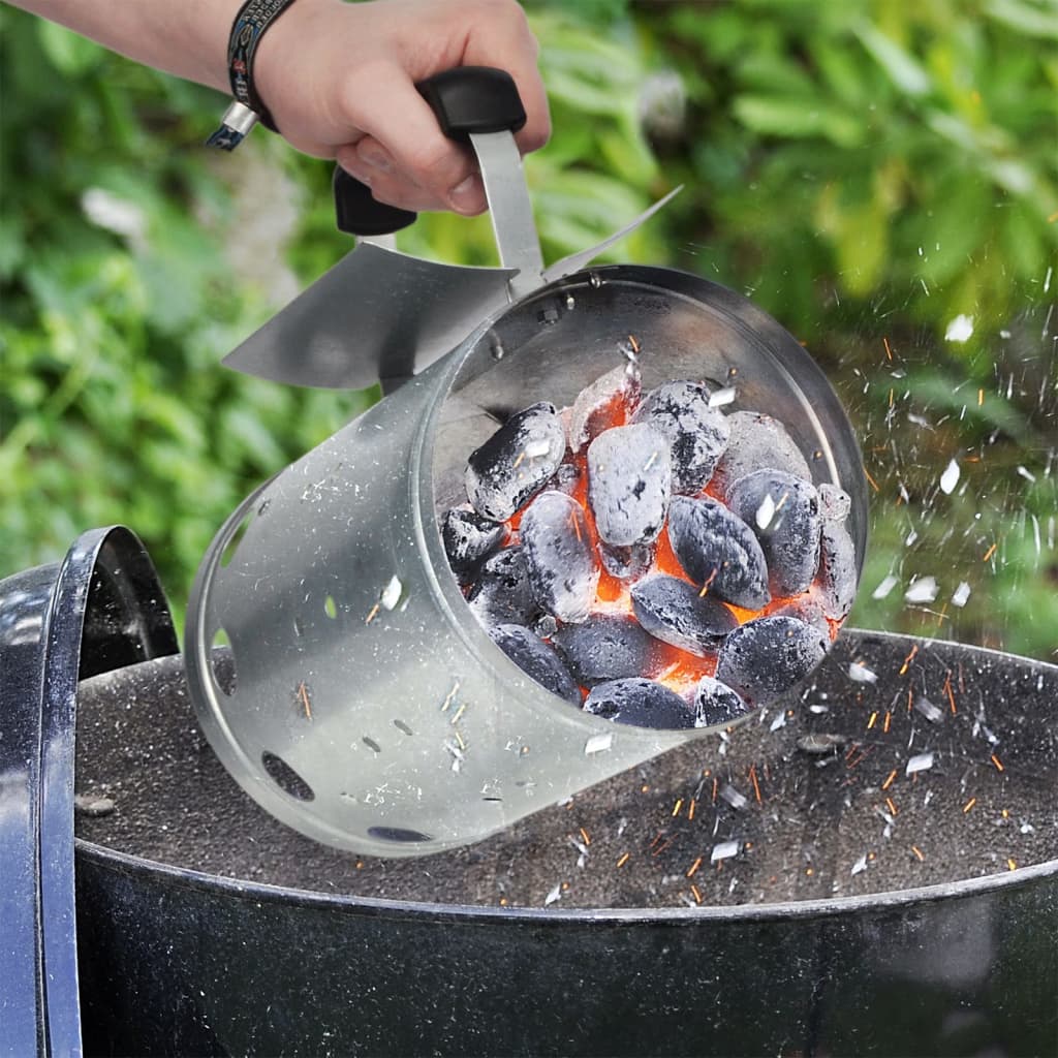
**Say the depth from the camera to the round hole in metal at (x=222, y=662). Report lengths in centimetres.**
108.9cm

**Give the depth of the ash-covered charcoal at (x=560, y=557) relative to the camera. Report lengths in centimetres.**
91.9cm

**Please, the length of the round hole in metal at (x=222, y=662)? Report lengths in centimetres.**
3.2cm

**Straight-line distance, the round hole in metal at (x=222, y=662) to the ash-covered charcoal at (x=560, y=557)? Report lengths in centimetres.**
23.7cm

